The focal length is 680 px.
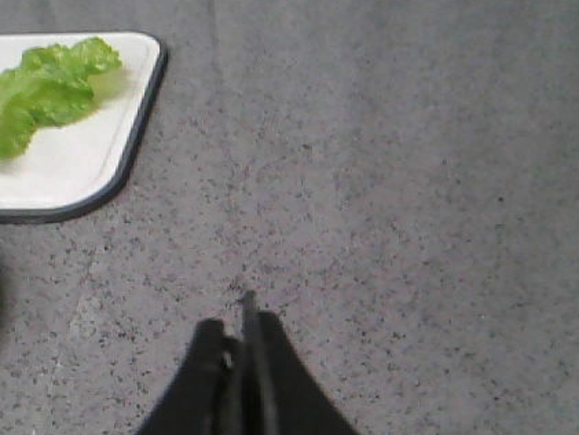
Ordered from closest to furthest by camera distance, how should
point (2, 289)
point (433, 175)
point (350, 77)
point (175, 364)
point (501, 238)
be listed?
point (175, 364) → point (2, 289) → point (501, 238) → point (433, 175) → point (350, 77)

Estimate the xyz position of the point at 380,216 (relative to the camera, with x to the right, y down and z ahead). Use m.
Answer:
(0.052, -0.001, 0.402)

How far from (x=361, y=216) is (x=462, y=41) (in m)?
0.23

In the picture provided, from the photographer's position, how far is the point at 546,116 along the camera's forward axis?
47.5 cm

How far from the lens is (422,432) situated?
0.987 ft

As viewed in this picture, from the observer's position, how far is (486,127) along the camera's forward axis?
0.47 metres

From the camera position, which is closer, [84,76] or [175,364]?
[175,364]

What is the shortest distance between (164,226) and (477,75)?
0.27 metres

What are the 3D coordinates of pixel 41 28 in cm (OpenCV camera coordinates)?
(-23.0, -17.6, 60.6)

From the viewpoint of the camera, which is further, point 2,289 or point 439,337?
point 2,289

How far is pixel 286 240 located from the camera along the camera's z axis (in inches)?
15.29

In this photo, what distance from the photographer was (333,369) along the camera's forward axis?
0.32 meters

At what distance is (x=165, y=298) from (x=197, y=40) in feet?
0.97

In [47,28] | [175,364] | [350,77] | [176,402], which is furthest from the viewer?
[47,28]

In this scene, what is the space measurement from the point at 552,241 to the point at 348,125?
0.15 metres

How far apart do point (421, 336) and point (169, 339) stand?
0.12 m

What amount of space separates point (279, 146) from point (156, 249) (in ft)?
0.40

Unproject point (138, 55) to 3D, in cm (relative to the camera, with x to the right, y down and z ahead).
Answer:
(-12.5, -13.4, 54.7)

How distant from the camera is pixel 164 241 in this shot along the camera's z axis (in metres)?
0.39

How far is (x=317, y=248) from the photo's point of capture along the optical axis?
0.38m

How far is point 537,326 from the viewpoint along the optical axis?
13.48 inches

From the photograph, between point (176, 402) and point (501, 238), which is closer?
point (176, 402)

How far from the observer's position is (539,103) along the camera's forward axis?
487 millimetres
